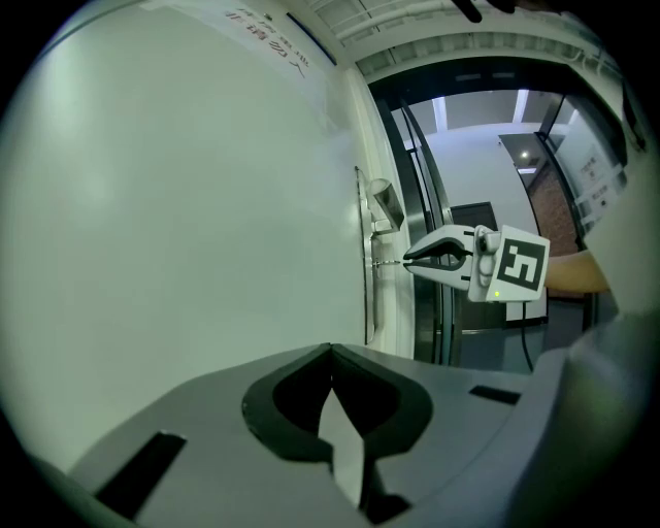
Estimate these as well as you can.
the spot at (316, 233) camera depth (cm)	16
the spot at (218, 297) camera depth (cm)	8
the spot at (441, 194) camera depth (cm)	53
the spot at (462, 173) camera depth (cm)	247
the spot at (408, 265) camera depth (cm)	23
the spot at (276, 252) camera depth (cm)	12
